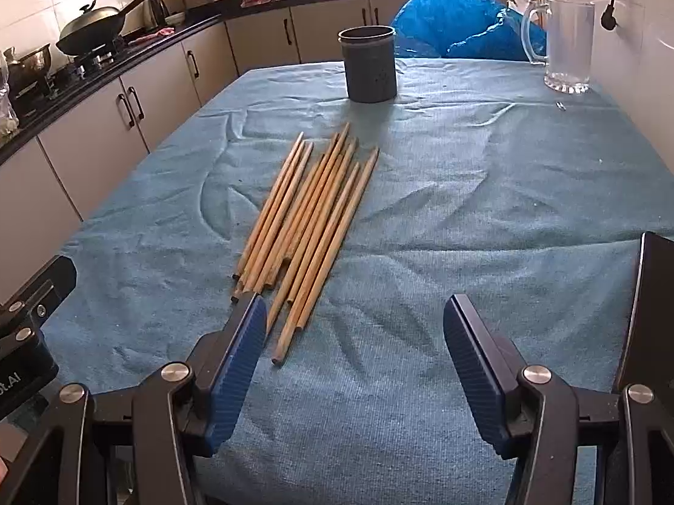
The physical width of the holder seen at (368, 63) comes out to 7 centimeters.
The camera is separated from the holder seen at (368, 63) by 49 centimeters.
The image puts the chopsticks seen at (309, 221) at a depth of 33 centimeters.
